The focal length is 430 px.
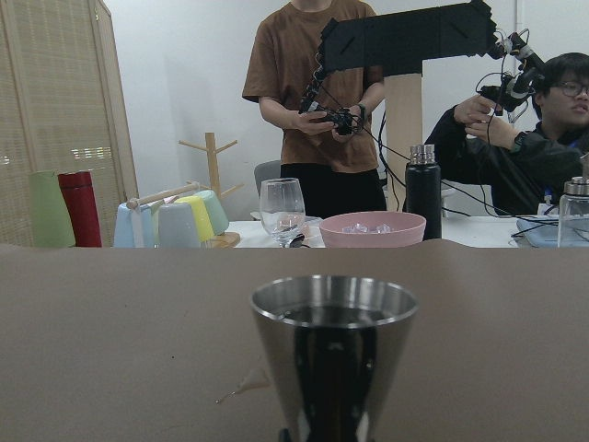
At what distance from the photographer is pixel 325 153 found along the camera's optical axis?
157.1 cm

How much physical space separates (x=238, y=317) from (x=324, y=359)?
269mm

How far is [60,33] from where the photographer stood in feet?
5.529

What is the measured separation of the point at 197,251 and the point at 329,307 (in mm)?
482

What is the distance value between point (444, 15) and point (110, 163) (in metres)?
1.523

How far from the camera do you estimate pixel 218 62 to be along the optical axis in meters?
2.591

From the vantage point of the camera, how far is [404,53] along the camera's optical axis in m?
1.097

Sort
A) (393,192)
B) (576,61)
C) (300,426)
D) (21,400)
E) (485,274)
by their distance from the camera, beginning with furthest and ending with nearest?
1. (576,61)
2. (393,192)
3. (485,274)
4. (21,400)
5. (300,426)

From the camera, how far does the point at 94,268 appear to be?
0.612 metres

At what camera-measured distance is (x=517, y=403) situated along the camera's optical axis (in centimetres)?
25.4

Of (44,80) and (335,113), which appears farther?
(44,80)

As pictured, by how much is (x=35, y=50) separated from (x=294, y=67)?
0.962m

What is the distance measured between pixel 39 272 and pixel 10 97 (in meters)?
1.172

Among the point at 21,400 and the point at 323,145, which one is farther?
the point at 323,145

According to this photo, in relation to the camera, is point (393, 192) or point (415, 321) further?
point (393, 192)

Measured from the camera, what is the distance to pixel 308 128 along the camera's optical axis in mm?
1429

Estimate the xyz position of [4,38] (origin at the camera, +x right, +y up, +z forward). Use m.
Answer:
(-0.993, 0.632, 1.449)

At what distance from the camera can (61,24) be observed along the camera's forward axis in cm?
169.2

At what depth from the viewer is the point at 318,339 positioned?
149 millimetres

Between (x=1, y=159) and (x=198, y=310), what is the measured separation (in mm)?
1370

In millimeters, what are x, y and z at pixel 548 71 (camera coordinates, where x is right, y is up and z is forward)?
(800, 479, 1343)

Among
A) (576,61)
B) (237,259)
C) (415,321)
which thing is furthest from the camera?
(576,61)

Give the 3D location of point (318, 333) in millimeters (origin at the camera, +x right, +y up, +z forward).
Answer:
(8, -38, 148)
